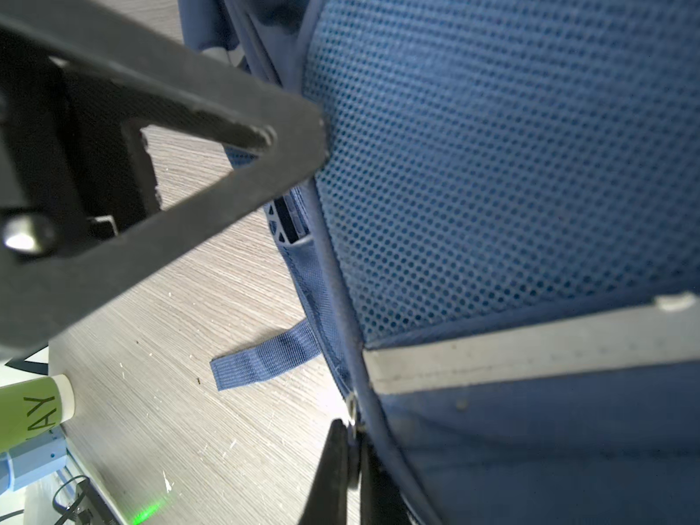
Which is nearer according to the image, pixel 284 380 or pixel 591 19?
pixel 591 19

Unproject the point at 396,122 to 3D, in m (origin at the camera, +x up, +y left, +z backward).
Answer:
(0.029, -0.010, -0.065)

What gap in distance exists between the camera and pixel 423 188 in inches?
2.53

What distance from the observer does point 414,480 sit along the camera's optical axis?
7.3cm

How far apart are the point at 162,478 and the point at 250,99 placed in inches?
15.44

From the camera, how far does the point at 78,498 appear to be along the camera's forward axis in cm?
39.1

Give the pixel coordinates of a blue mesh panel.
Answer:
(543, 159)

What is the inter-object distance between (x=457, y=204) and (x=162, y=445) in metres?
0.381

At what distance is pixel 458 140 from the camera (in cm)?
6.0

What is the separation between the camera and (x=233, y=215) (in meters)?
0.069

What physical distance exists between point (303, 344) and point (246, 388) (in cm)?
7.5

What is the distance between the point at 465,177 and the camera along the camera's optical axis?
60 mm

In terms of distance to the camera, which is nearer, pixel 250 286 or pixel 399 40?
pixel 399 40

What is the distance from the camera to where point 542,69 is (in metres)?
0.054

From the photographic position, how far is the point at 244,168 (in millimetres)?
68

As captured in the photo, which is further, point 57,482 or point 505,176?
point 57,482

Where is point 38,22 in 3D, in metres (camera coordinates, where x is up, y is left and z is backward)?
(0.039, 0.053, -0.053)

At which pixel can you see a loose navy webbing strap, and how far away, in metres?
(261,358), 0.227 metres

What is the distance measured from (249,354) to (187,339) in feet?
0.274
